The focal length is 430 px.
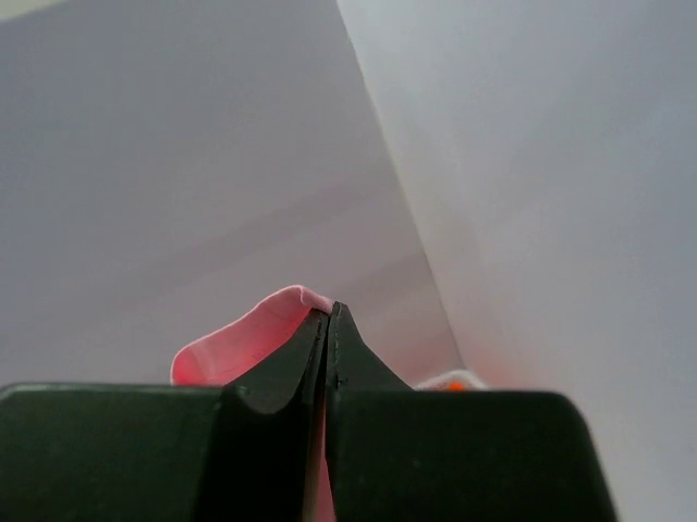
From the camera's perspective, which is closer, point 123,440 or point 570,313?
point 123,440

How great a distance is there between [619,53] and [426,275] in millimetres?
585

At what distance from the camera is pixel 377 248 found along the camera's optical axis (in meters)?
0.80

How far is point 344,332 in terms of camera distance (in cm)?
11.4

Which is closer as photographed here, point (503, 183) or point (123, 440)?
point (123, 440)

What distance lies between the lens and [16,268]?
0.66m

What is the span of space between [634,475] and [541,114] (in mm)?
398

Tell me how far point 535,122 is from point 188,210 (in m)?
0.54

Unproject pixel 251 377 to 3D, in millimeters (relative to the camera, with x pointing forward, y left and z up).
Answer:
(84, 19, -22)

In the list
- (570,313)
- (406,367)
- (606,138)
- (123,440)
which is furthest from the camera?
(406,367)

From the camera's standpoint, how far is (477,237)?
58.1 cm

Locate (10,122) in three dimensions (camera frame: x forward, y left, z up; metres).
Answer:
(0.613, 0.492, 0.211)

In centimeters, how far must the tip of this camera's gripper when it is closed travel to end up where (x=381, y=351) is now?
73.2

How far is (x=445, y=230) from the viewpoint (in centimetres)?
67.5

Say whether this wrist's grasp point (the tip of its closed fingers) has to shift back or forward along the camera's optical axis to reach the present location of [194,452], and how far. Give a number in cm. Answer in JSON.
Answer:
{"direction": "back", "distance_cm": 11.8}

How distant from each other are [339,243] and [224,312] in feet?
0.79

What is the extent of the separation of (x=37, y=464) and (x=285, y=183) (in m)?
0.72

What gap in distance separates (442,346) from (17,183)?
0.80 meters

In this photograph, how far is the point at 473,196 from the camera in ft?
1.78

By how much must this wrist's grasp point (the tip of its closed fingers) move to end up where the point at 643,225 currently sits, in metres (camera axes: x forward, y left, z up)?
(0.165, -0.226, 0.048)

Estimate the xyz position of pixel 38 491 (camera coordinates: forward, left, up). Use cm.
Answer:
(2.9, 2.1, -1.5)

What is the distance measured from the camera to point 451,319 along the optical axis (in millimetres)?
858

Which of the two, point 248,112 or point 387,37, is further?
point 248,112

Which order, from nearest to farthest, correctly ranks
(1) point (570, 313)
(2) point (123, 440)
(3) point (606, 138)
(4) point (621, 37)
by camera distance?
(2) point (123, 440), (4) point (621, 37), (3) point (606, 138), (1) point (570, 313)

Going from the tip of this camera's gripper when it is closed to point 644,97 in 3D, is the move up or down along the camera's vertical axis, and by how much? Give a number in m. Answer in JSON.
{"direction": "up", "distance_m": 0.126}

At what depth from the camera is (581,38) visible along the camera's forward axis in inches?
11.67

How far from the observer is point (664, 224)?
0.975ft
